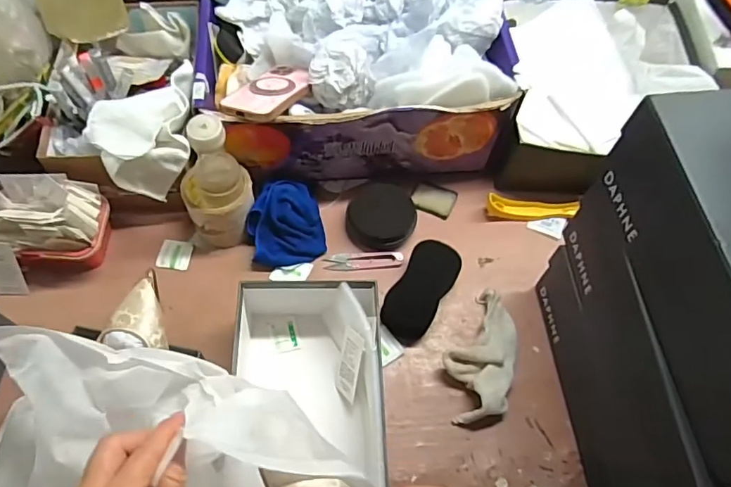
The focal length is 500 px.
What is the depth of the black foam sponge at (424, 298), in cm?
64.0
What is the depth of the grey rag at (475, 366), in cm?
59.2
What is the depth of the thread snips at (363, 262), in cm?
67.3
